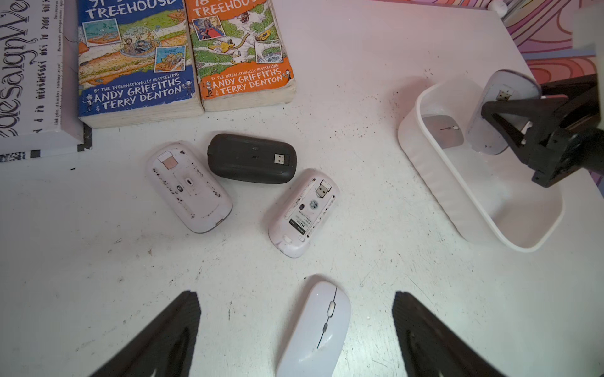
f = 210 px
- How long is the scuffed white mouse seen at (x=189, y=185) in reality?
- Estimated 11.3 centimeters.
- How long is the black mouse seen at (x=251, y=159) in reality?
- Estimated 11.1 centimeters.
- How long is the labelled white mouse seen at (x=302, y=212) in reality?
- Estimated 10.7 centimeters.
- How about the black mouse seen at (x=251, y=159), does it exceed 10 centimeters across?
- Nope
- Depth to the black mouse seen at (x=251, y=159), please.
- Close to 26.7 centimeters.
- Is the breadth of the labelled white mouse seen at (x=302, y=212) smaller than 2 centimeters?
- Nope
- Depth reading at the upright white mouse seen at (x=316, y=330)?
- Close to 22.7 centimeters.
